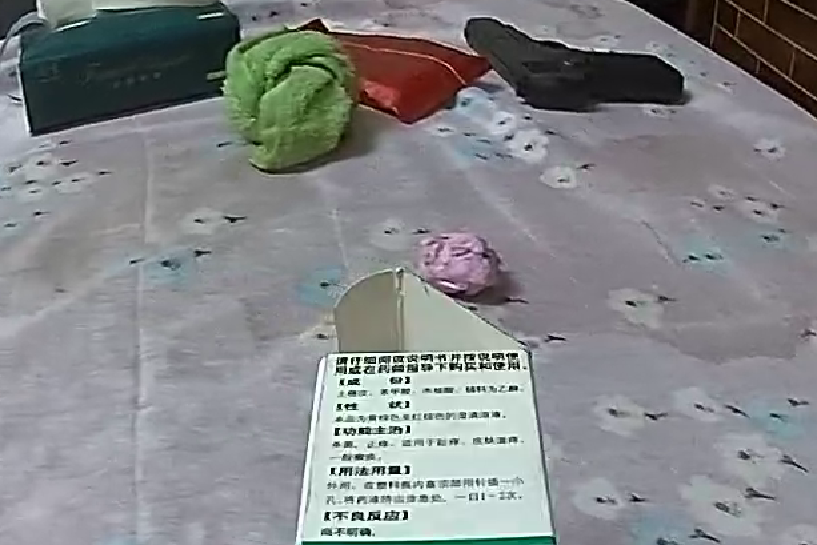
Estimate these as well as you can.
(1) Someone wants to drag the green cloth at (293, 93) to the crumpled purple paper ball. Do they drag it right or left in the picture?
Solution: right
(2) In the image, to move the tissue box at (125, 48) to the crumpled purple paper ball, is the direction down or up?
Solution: down
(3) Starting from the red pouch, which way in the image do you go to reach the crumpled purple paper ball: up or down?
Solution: down
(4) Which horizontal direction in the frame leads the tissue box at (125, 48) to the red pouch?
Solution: right
